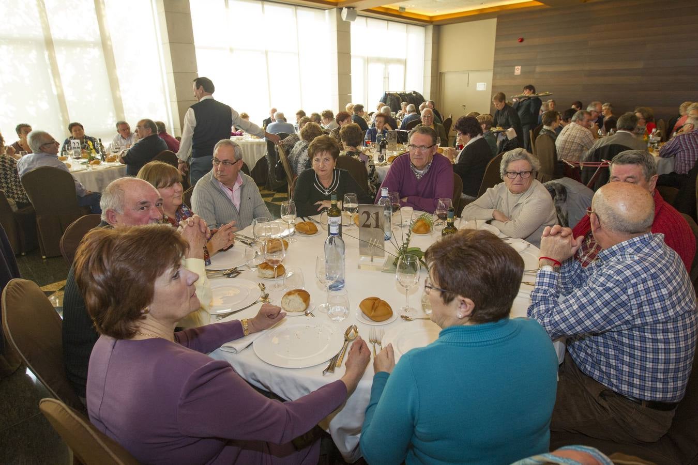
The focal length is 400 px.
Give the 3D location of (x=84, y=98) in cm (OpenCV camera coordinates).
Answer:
(-537, -271, 809)

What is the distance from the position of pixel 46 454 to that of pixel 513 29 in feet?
48.2

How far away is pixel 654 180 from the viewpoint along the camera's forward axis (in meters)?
2.50

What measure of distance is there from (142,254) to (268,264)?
0.92m

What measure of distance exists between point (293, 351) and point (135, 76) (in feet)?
30.3

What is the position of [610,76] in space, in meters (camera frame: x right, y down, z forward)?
(7.21, -4.30, 11.02)

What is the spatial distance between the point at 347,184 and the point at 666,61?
11.2 meters

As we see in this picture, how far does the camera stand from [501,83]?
43.5 ft

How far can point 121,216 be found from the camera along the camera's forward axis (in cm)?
192

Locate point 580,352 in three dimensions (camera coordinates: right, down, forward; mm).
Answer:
(956, 493, 1645)

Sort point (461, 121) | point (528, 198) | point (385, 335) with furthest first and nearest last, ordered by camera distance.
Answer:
point (461, 121) → point (528, 198) → point (385, 335)

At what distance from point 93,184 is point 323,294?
16.1ft

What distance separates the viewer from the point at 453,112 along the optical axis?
15383mm

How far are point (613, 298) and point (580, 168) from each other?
5.36 meters

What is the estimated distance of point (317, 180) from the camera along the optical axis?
3.42 meters

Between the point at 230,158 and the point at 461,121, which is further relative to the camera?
the point at 461,121

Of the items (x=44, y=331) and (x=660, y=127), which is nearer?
(x=44, y=331)

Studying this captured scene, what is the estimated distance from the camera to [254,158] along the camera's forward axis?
8.12 meters

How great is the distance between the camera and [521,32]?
12.5 meters

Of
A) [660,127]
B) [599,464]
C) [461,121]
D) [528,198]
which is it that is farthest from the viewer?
[660,127]

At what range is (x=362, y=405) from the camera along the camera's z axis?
1369 mm

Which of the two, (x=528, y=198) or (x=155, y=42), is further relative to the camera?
(x=155, y=42)

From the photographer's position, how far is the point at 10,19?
23.1ft
